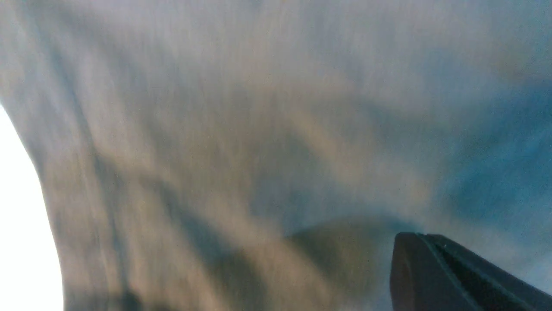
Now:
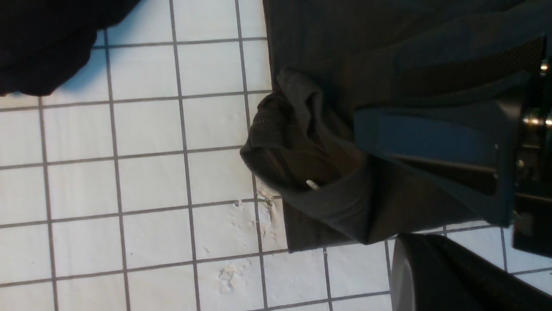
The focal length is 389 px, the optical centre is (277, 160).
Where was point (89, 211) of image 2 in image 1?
out of view
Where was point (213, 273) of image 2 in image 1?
out of view
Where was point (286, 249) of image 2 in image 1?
out of view
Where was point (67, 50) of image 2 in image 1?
out of view
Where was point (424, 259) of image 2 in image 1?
on the gripper
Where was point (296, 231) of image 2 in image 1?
out of view
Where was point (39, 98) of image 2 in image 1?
out of view
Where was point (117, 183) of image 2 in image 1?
out of view
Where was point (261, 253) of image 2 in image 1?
out of view
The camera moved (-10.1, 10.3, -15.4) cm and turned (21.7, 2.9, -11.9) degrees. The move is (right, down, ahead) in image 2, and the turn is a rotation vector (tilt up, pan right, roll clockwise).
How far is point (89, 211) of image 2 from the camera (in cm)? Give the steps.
Match in image 1: out of view, so can't triangulate
Depth by eye ≈ 27.1 cm
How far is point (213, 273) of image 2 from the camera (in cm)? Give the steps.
Match in image 1: out of view, so can't triangulate
Depth by eye ≈ 27.9 cm
